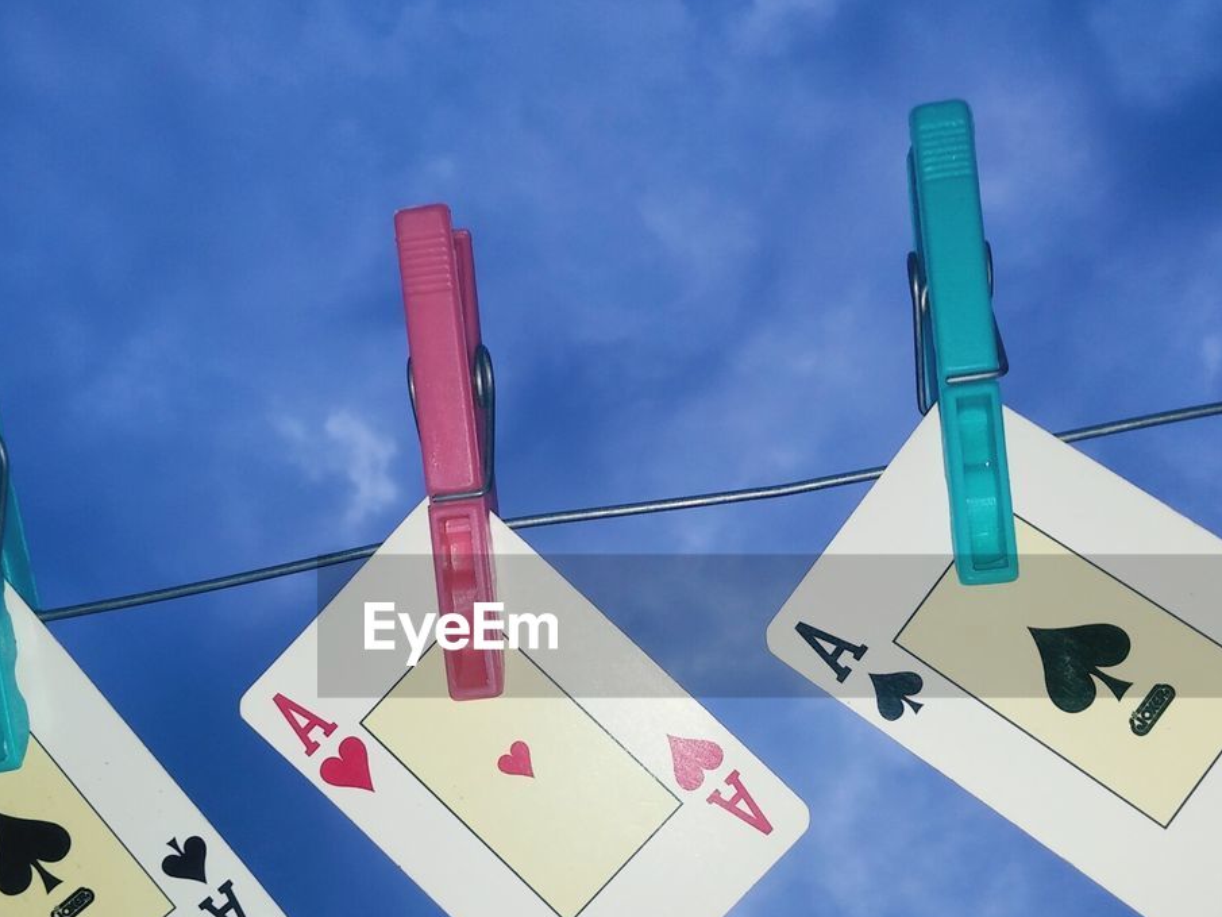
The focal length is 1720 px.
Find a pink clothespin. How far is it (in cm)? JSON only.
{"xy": [453, 428], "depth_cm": 26.4}
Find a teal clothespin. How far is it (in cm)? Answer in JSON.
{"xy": [959, 339], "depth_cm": 25.9}
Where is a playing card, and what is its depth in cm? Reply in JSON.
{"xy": [1106, 679], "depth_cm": 26.9}
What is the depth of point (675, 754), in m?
0.28
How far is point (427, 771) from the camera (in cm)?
28.3
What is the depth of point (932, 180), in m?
0.26
